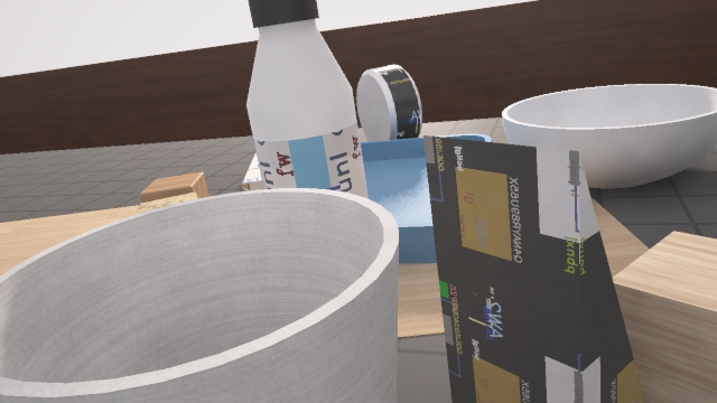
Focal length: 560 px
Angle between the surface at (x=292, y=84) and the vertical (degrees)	22°
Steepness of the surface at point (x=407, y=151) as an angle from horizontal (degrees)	90°
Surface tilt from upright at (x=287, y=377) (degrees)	8°
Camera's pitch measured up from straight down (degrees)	71°
